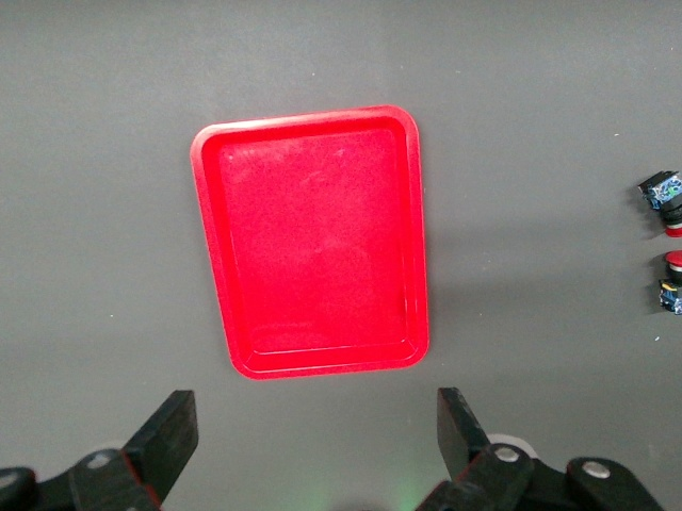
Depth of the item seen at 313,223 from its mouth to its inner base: 2.4 centimetres
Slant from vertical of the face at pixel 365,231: 90 degrees
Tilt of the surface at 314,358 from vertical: 27 degrees
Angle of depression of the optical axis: 75 degrees
